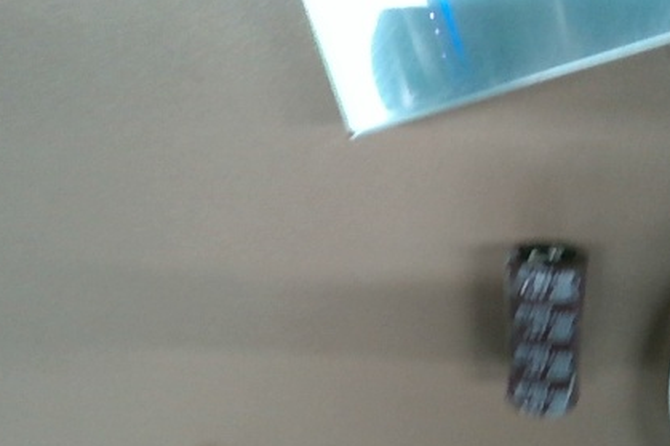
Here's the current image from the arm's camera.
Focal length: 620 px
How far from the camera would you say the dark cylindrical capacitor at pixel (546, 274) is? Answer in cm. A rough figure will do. 22 cm
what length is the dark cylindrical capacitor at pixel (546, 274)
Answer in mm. 66 mm
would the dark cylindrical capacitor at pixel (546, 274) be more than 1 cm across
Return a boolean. true
